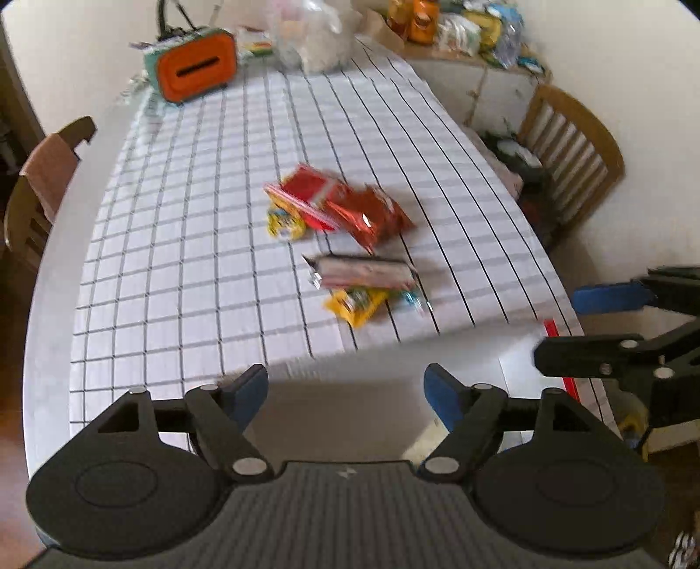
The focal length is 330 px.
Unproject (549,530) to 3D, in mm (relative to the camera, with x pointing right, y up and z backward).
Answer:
(35, -41, -36)

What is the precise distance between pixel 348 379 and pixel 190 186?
0.381m

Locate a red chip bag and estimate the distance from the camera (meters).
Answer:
(350,210), 0.376 meters

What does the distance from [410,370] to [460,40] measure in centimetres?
94.5

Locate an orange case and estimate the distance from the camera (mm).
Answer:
(194,72), 528 mm

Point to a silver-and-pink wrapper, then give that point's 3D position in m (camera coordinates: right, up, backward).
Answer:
(363, 272), at (0.018, 0.021, -0.340)

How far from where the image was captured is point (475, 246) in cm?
42.2

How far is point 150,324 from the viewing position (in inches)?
13.26

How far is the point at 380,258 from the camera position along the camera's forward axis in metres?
0.359

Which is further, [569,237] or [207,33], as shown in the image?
[569,237]

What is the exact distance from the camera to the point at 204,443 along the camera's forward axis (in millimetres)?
67

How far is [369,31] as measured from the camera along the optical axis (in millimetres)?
817

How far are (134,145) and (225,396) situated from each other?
63.9 centimetres

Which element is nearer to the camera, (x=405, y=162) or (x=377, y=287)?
(x=377, y=287)

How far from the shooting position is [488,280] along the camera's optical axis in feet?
1.300

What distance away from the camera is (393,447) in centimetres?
29.2

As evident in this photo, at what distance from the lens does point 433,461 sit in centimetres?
6.2

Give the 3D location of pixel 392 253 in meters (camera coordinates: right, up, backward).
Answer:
(0.058, 0.049, -0.406)

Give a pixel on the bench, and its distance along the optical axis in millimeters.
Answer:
(183, 227), 408 millimeters

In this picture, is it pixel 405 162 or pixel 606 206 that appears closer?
pixel 405 162

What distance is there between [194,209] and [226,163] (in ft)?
0.346

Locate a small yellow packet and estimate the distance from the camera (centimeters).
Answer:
(285,223), 40.6 centimeters

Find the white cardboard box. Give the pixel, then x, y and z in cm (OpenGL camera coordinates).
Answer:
[350, 407], at (0.4, -11.3, -30.8)
